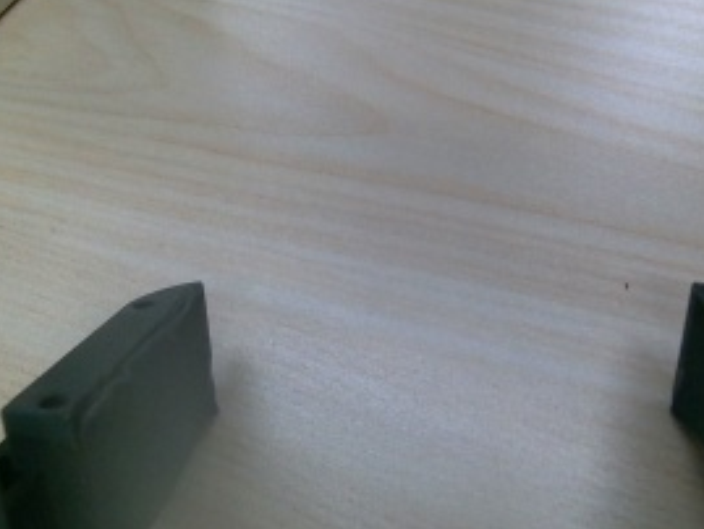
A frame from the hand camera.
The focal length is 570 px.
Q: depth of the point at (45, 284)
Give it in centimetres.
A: 11.4 centimetres
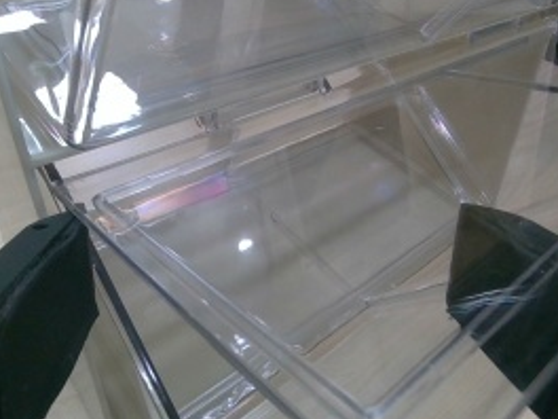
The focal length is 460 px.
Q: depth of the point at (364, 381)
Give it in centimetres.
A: 21.1 centimetres
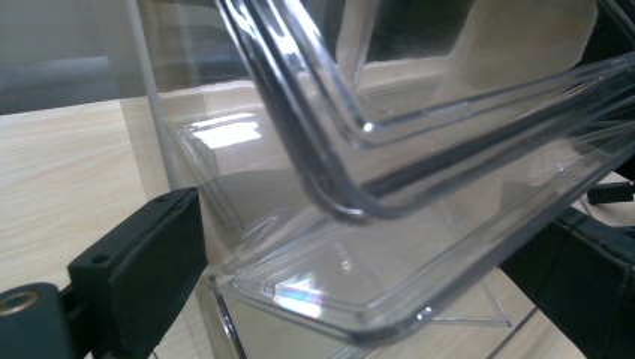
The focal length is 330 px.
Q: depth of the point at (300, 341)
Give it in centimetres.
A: 21.8 centimetres
